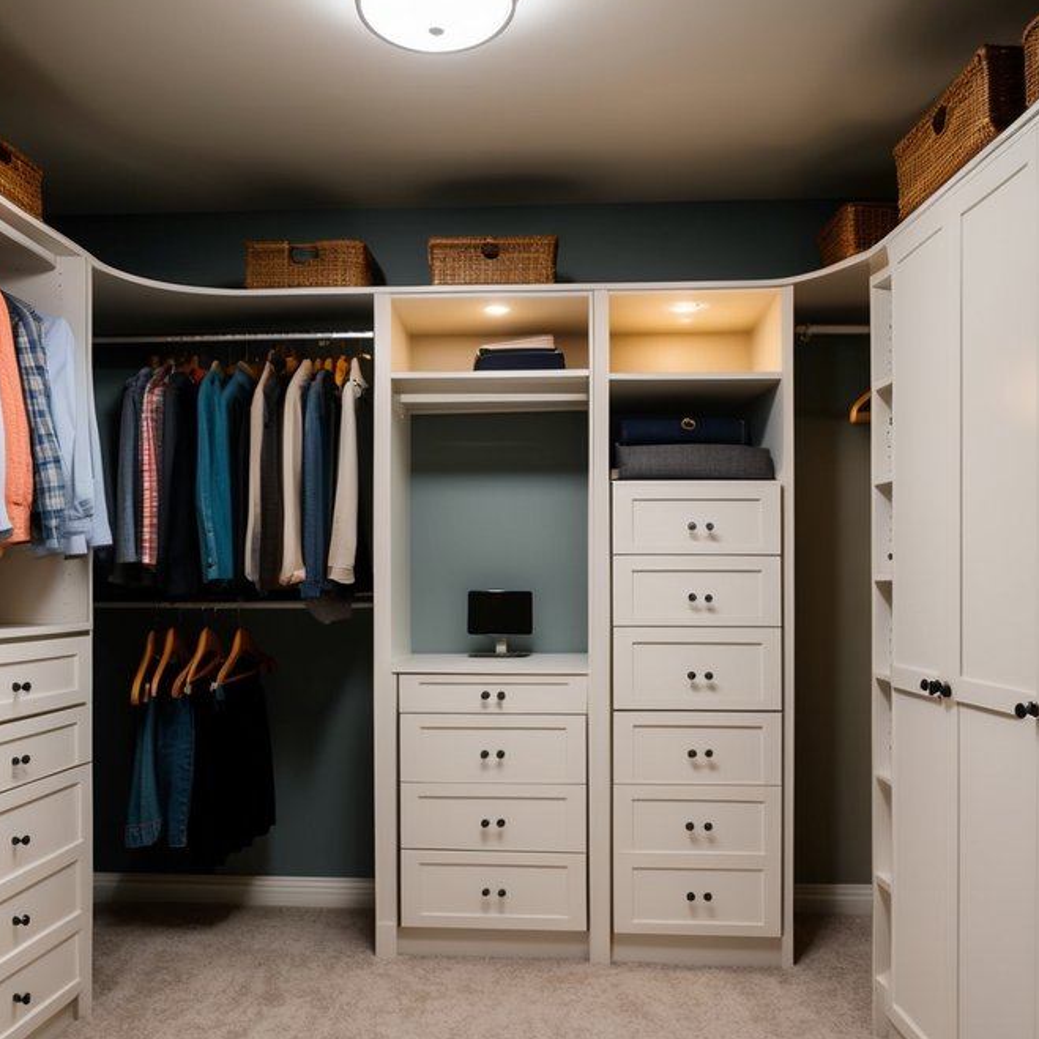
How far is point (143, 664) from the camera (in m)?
3.207
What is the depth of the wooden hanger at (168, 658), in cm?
323.4
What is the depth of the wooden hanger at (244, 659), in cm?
331.4
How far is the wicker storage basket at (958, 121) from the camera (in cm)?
211.3
